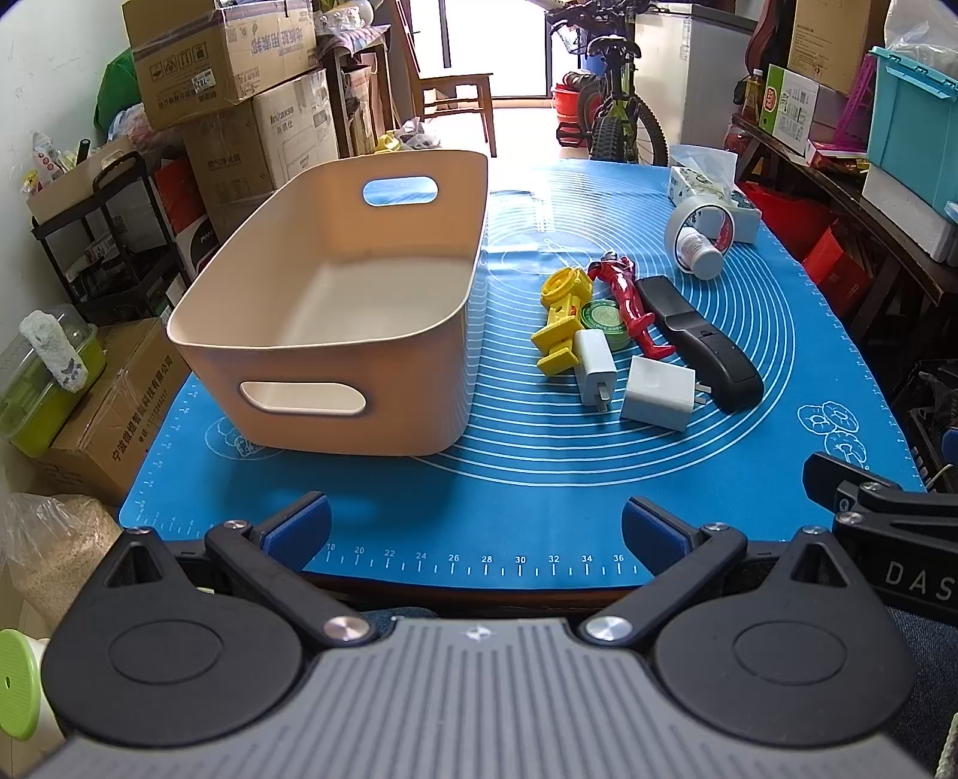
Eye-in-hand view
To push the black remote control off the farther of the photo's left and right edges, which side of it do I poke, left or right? right
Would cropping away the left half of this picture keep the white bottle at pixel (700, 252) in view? yes
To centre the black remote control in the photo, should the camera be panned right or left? right
